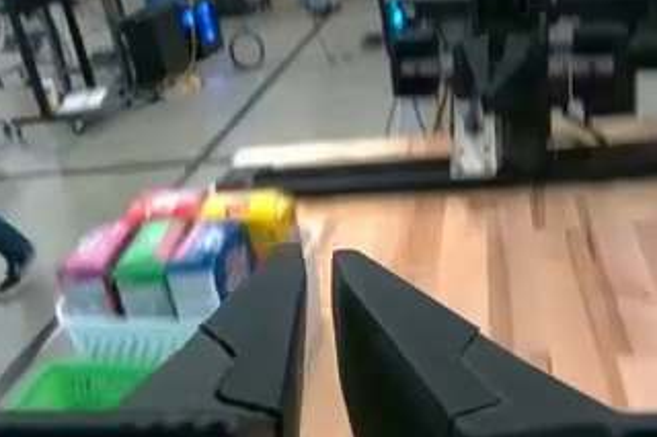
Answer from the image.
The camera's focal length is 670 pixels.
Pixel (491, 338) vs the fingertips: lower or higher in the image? Lower.
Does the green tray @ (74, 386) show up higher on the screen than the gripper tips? No.
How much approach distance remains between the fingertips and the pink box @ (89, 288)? 33 cm.
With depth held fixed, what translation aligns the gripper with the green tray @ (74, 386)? Left by 15 cm, down by 28 cm.
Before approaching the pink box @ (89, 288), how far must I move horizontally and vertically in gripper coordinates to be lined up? Left by 13 cm, down by 20 cm.
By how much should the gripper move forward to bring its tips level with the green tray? 31 cm.
